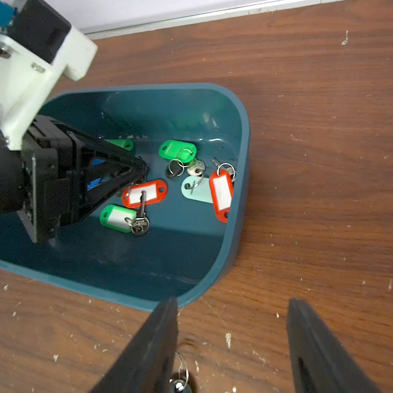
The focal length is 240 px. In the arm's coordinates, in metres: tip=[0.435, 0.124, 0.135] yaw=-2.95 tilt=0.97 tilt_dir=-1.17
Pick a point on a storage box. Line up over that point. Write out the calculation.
Storage box: at (233, 230)
Spot straight below the gripper: (261, 314)
Error right in the picture ≈ -0.006 m
Error up in the picture ≈ 0.047 m
Picture right, in the arm's axes = (cos(yaw), sin(yaw)) = (cos(-2.95), sin(-2.95)) = (-0.982, -0.190)
Picture up, in the arm's axes = (-sin(yaw), cos(yaw)) = (0.190, -0.982)
Move = error right × picture right + error up × picture up = -0.006 × (-0.982, -0.190) + 0.047 × (0.190, -0.982) = (0.015, -0.045) m
New position = tip + move = (0.435, 0.124) + (0.015, -0.045) = (0.450, 0.079) m
Distance to move = √(0.015² + (-0.045)²) = 0.047 m
Lined up to begin with (within 0.02 m)? 0.047 ≥ 0.02, so no
